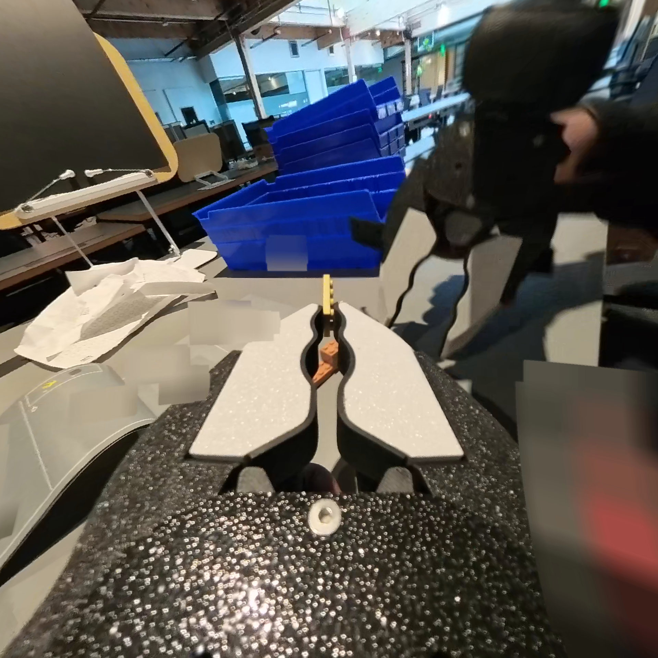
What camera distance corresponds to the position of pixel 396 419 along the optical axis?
0.233ft

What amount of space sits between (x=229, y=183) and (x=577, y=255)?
77.90 inches

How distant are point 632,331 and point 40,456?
1.542ft

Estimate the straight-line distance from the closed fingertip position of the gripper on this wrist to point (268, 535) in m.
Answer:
0.107

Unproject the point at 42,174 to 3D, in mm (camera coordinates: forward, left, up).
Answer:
(439, 456, 245)

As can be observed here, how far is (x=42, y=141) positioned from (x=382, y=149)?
0.612 meters

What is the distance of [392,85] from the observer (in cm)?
69.0

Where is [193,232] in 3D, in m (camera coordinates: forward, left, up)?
(1.977, 0.973, 0.691)

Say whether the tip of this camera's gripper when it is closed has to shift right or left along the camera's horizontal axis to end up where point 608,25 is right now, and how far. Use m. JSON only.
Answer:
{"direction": "right", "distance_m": 0.082}

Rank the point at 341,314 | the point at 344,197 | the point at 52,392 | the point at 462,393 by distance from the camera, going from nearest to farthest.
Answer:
the point at 462,393
the point at 341,314
the point at 52,392
the point at 344,197

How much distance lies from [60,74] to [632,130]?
0.736 m

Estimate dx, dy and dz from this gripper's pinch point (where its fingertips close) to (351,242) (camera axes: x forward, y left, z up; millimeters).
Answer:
(221, -31, 103)

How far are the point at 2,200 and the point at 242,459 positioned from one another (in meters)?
0.630

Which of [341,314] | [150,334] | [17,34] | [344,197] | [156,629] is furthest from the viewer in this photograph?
[17,34]

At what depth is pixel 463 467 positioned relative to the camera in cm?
6.1

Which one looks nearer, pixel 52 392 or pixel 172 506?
pixel 172 506

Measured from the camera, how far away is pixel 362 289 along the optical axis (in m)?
0.343

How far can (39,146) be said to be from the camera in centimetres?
43.4

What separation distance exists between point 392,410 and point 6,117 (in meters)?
0.689

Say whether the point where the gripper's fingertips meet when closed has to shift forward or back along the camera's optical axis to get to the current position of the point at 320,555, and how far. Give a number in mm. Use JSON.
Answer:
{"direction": "back", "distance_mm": 98}

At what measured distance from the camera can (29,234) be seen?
322.3 cm

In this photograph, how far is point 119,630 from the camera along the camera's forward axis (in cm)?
3.7

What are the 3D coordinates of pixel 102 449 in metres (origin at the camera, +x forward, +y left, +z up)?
(0.181, 0.148, -0.079)

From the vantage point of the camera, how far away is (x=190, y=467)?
0.060 metres

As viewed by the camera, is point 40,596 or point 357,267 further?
point 357,267

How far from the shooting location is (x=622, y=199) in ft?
0.651
